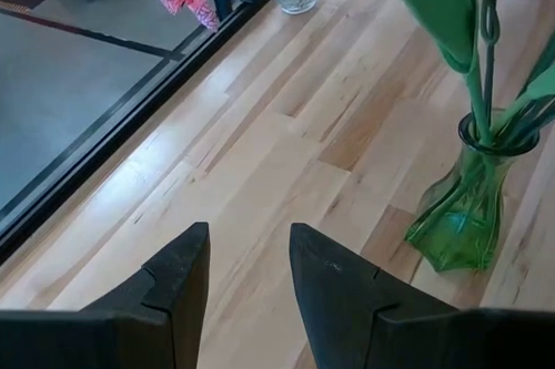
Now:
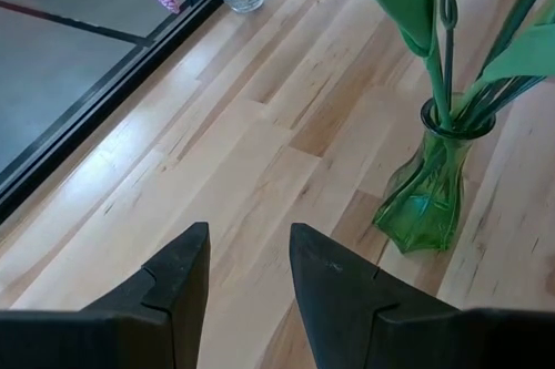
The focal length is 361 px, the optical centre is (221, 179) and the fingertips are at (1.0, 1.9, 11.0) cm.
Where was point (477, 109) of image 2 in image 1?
[519, 125]
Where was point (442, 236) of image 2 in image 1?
[479, 255]
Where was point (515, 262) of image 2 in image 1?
out of view
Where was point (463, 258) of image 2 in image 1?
[503, 279]
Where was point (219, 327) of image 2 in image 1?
[245, 343]
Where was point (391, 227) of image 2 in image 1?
[425, 245]
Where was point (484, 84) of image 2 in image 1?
[527, 101]
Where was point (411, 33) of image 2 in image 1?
[450, 49]
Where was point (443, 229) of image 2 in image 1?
[481, 248]
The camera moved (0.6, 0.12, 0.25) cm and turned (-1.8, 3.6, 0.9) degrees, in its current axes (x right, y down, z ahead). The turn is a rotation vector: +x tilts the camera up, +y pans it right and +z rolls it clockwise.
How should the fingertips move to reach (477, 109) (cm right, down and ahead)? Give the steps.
In image 1: (519, 125)
Lens distortion: small
Without the rotation = (519, 125) rotated by (1.8, -3.6, -0.9) degrees = (483, 112)
Shift in x = 483 - 477 = 6 px, too small to triangulate
Estimated depth ≈ 18.5 cm
Right of the camera ≈ 13.3 cm
Down from the camera ≈ -3.6 cm
Offset = (right, down, depth) - fingertips = (13.3, -3.6, 18.5) - (1.0, 1.9, 11.0) = (12.3, -5.5, 7.5) cm
Between the fingers? no
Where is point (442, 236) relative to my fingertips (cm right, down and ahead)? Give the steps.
In image 1: (479, 255)
Lens distortion: small
Without the rotation = (479, 255) rotated by (1.8, -3.6, -0.9) degrees = (446, 237)
Shift in x = 446 - 442 = 4 px, too small to triangulate
Estimated depth ≈ 27.4 cm
Right of the camera ≈ 17.0 cm
Down from the camera ≈ 4.4 cm
Offset = (right, down, depth) - fingertips = (17.0, 4.4, 27.4) - (1.0, 1.9, 11.0) = (16.0, 2.5, 16.4) cm
Between the fingers? no
